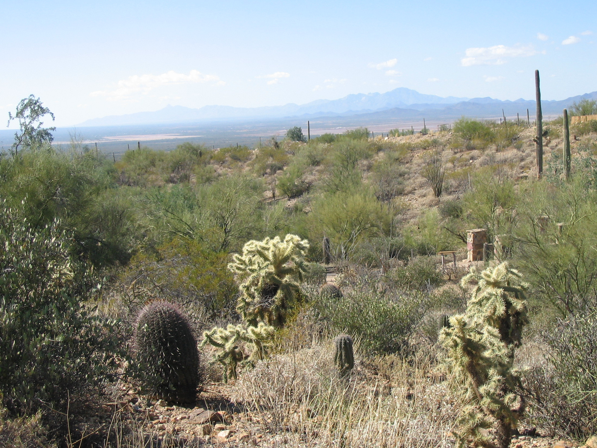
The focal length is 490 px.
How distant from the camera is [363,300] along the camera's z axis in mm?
6465

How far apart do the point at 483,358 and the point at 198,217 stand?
33.8ft

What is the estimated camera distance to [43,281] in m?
3.71

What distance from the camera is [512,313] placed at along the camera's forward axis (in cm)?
385

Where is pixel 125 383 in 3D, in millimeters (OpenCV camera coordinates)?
(-1605, 1476, 4534)

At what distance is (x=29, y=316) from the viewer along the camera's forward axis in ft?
11.0

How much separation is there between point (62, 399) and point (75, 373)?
179mm

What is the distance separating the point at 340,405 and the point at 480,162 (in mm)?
27483

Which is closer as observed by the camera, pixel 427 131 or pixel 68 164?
pixel 68 164

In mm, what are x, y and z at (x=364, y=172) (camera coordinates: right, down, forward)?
(3889, -3046, 28719)

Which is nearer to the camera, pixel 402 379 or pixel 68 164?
pixel 402 379

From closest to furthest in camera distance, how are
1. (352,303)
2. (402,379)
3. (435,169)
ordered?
(402,379), (352,303), (435,169)

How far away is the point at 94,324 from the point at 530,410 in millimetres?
3714

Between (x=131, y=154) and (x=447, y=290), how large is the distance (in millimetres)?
31447

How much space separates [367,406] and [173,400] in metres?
1.82

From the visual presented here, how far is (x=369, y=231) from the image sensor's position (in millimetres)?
16979

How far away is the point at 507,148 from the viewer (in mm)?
31879

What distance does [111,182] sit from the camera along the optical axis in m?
19.8

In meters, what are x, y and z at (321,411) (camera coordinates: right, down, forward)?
(0.18, 1.52, 3.96)

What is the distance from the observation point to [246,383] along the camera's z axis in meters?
4.30

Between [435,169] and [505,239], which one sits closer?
[505,239]

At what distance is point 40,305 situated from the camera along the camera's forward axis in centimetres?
364

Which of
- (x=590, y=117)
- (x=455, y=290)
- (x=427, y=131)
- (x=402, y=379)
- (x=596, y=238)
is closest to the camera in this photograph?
(x=402, y=379)
